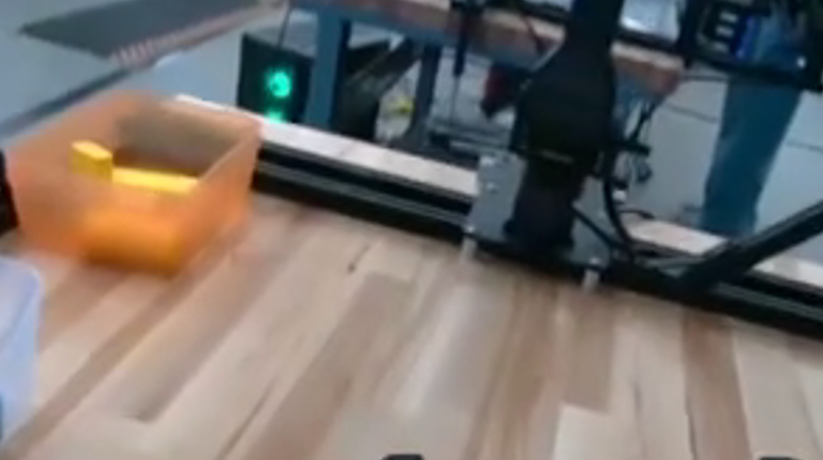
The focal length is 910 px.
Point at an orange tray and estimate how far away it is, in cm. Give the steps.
Pixel: (139, 220)
Opposite edges: (5, 155), (248, 202)
Apparent size = √((248 - 5)² + (202 - 155)²) = 248 px
True size ≈ 17.9 cm
Distance from the camera = focal length · true size / apparent size = 910 · 17.9 / 248 = 65.7 cm
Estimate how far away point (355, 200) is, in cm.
79.7
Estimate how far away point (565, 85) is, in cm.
72.3
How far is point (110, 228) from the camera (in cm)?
62.5
